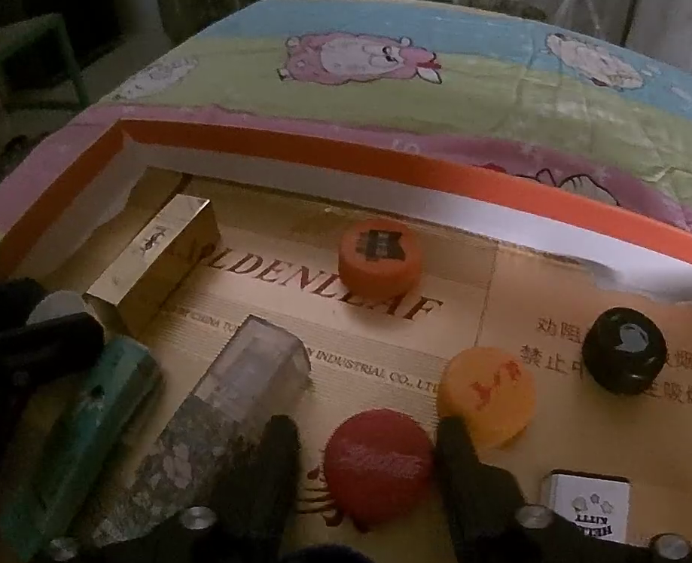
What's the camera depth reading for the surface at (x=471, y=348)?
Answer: approx. 13.5 cm
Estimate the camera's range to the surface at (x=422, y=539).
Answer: approx. 11.1 cm
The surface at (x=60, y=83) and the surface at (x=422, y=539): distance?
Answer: approx. 251.8 cm
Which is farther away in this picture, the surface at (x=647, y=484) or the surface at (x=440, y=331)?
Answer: the surface at (x=440, y=331)
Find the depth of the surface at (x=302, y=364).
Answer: approx. 13.3 cm
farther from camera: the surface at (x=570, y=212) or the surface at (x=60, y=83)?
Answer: the surface at (x=60, y=83)
